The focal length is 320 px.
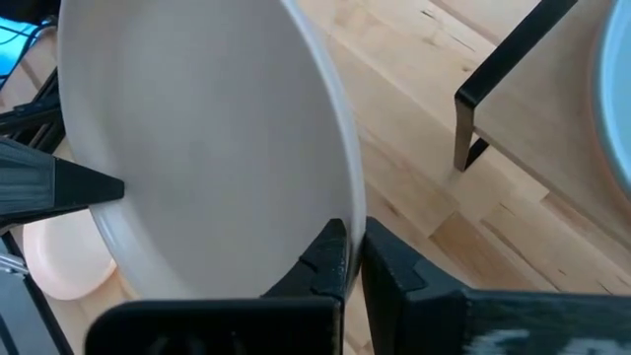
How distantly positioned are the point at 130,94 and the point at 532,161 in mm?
209

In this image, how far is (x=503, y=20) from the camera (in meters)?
0.304

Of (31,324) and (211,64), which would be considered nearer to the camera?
(211,64)

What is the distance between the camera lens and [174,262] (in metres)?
0.184

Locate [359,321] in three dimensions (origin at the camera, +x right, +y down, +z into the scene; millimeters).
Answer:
(38, 144, 319)

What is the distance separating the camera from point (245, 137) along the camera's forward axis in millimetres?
140

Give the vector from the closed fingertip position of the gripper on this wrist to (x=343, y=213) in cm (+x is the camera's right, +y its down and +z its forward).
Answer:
(-0.3, -0.7, -0.5)

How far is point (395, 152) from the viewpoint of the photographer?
0.325 metres

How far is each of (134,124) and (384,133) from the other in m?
0.229

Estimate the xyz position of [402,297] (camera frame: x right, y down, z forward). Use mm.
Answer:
(16, 23, 62)

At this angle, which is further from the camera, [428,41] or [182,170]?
[428,41]

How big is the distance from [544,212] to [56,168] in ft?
1.173

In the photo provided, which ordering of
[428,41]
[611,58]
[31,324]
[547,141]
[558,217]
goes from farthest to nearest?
[31,324] > [428,41] > [558,217] > [547,141] > [611,58]

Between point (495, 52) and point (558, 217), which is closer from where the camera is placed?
point (495, 52)

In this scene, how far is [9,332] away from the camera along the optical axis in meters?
0.476

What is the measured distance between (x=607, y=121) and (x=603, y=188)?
0.118 feet

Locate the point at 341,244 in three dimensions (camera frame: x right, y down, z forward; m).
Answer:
(0.005, 0.017, 0.083)

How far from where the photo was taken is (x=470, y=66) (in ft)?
1.014

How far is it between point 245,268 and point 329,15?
0.314 metres

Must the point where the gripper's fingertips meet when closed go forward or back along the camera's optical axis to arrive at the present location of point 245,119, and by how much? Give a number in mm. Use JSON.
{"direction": "forward", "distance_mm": 28}

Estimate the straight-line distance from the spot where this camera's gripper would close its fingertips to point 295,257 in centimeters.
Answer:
3.6

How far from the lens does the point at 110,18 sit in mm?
152

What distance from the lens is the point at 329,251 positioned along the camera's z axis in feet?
0.257

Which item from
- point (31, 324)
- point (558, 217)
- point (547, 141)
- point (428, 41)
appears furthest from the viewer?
point (31, 324)

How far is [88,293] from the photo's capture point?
43.5cm

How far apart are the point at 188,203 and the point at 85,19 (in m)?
0.103

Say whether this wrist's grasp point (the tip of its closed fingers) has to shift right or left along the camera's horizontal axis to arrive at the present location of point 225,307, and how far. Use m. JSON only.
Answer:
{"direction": "left", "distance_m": 0.021}
